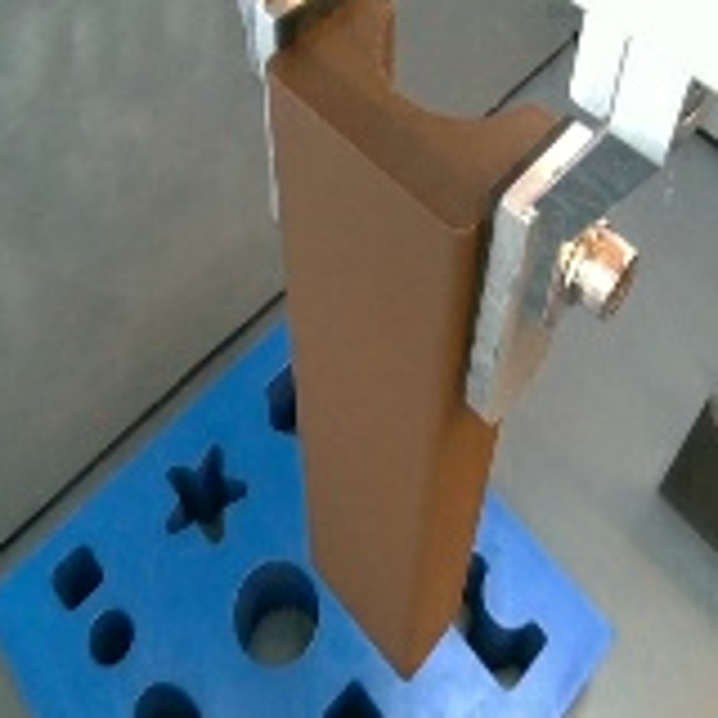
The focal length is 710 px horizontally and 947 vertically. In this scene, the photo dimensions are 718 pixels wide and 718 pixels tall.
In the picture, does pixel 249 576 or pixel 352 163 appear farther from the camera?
pixel 249 576

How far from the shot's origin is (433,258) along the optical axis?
0.118 m

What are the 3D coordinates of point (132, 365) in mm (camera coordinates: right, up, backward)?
(-146, -3, -453)

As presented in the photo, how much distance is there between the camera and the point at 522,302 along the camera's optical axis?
0.121 metres

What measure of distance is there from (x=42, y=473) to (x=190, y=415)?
0.338 ft

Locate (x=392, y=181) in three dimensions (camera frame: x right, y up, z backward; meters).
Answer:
(0.006, 0.022, -0.118)

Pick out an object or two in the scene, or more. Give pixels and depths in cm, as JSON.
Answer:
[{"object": "blue board", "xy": [199, 697], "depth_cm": 33.2}]

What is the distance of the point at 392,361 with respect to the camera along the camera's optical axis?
141mm

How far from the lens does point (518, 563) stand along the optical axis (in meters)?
0.365

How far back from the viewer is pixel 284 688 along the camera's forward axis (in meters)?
0.334

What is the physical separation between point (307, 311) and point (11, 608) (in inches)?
10.83

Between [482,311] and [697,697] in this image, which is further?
[697,697]

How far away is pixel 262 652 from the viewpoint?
0.390 m

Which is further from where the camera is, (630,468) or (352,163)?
(630,468)

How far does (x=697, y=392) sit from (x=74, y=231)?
16.27 inches

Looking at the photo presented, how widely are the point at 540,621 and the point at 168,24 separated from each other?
35.3 centimetres

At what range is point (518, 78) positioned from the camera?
61.1 centimetres

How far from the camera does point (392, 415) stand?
151 mm
